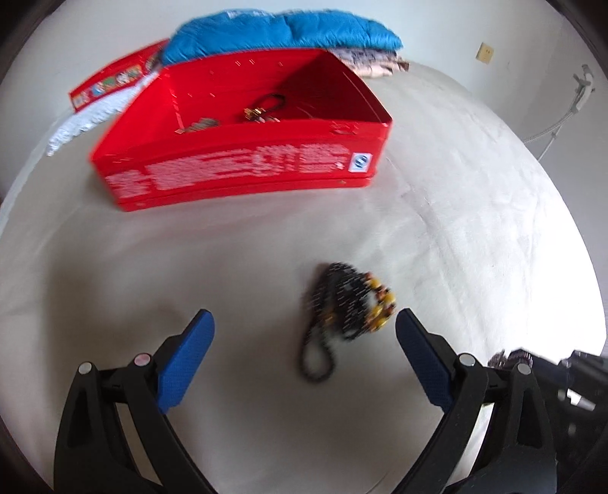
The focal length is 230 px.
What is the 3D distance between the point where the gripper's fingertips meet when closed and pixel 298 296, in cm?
2.0

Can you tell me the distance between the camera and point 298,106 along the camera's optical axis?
26.6 centimetres

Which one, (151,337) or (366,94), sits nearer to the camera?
(151,337)

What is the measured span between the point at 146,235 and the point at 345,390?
18.9cm

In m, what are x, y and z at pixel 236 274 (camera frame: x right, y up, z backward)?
(-0.047, -0.016, -0.154)

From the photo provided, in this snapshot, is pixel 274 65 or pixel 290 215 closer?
pixel 290 215

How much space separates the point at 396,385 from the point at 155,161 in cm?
22.8

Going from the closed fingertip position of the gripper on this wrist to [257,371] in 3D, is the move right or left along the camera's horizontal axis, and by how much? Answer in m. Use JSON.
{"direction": "left", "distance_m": 0.028}

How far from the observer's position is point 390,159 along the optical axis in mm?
224

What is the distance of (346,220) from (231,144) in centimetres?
10.3

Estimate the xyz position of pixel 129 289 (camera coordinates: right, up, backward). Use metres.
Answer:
(-0.135, -0.030, -0.140)

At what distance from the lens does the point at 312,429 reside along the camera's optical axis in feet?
0.36

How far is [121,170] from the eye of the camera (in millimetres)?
132

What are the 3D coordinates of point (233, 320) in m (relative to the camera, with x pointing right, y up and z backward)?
(-0.045, -0.045, -0.139)

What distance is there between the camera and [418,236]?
179 mm

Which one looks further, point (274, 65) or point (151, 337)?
point (274, 65)

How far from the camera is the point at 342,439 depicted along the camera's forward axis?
0.350 ft

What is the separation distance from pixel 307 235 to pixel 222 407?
13.3 cm

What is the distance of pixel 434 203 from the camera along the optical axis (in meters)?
0.20

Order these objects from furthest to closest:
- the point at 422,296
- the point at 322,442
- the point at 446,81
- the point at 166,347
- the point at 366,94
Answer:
the point at 446,81 > the point at 366,94 > the point at 422,296 > the point at 322,442 > the point at 166,347

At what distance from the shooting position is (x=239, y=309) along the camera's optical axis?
14.2cm

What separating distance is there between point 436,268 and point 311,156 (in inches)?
5.18

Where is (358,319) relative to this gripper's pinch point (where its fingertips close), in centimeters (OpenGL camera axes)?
(3.3, -0.9, -0.8)

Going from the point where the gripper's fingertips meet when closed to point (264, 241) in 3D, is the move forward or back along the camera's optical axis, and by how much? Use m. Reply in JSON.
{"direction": "forward", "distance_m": 0.037}

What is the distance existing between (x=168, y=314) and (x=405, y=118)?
14.40 inches

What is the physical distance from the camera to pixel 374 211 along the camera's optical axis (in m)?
0.19

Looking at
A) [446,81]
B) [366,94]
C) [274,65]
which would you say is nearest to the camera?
[366,94]
